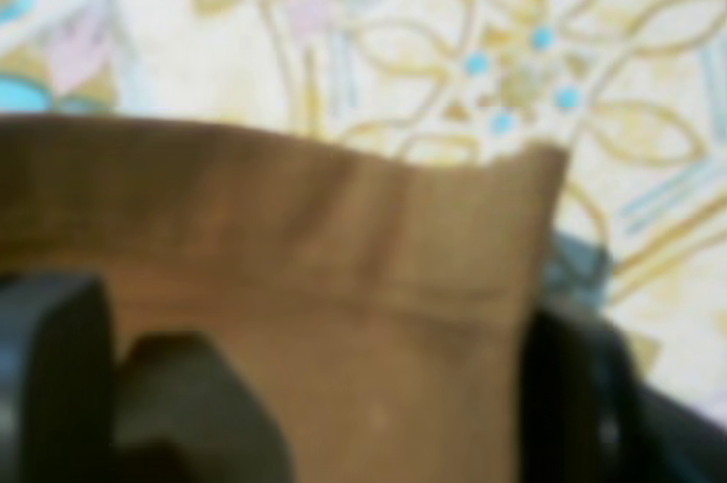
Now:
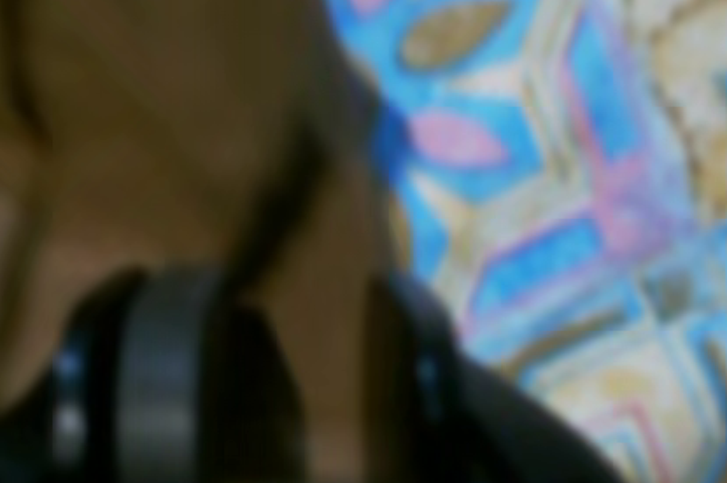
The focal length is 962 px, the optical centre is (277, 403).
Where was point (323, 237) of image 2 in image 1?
moved
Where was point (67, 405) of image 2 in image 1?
on the gripper
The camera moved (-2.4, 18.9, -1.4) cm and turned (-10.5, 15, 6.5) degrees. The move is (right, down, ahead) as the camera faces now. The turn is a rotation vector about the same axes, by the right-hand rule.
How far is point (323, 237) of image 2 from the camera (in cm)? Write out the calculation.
Match in image 1: it moved, so can't triangulate
Depth ~ 13.0 cm
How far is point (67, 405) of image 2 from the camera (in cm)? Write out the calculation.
Match in image 1: it moves with the camera, so can't triangulate
Depth ~ 9.0 cm
